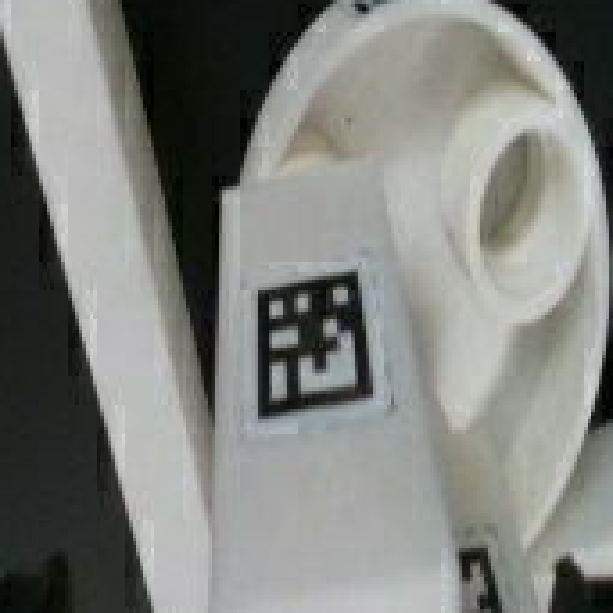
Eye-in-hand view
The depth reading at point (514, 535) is 14.7 cm.
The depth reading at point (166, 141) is 16.4 cm.
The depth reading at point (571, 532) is 18.2 cm.
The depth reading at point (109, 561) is 19.3 cm.
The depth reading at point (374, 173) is 13.0 cm.
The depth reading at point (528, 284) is 16.0 cm.
